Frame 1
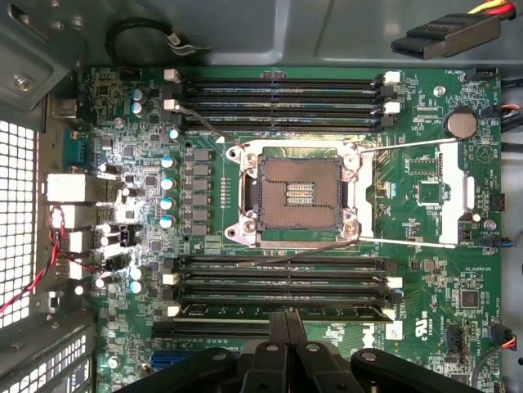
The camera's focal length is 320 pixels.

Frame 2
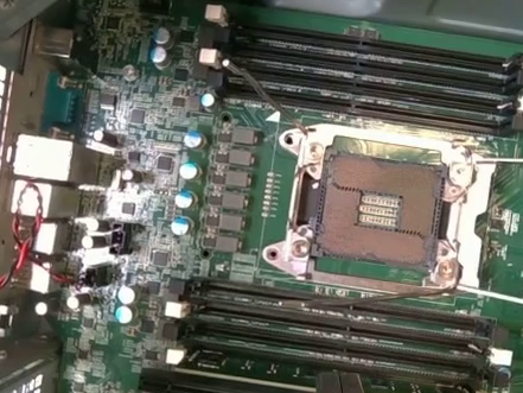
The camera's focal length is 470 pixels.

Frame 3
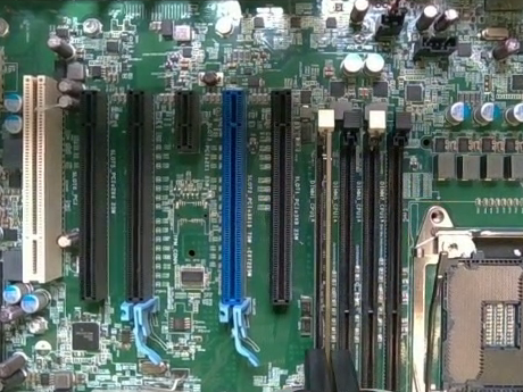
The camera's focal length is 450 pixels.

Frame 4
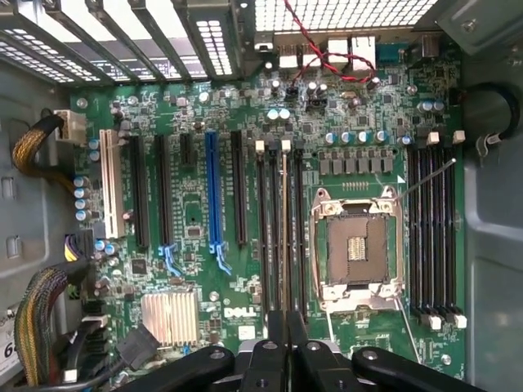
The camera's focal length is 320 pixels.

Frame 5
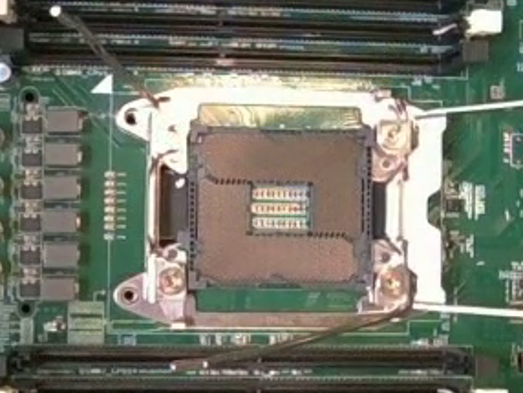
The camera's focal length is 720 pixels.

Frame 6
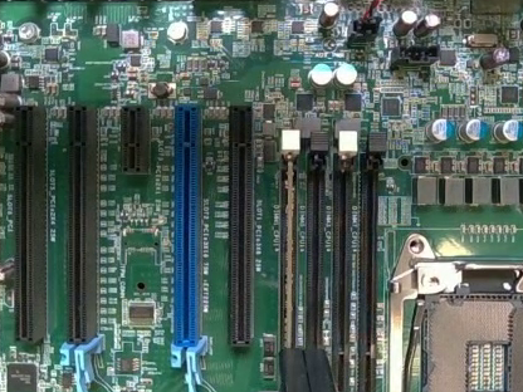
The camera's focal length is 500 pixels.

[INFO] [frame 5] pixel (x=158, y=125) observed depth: 9.0 inches.
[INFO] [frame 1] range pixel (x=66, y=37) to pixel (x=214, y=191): 4.9 inches.
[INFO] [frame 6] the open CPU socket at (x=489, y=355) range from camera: 7.6 inches.
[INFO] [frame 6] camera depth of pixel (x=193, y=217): 7.5 inches.
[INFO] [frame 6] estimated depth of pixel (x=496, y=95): 7.5 inches.
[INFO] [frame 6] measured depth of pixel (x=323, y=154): 7.0 inches.
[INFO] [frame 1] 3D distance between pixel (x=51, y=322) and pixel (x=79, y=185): 3.6 inches.
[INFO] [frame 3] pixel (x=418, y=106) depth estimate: 7.6 inches.
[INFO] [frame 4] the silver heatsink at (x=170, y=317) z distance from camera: 10.5 inches.
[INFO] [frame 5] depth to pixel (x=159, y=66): 9.0 inches.
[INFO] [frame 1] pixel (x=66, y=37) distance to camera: 7.0 inches.
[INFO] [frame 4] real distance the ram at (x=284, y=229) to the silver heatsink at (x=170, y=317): 4.7 inches.
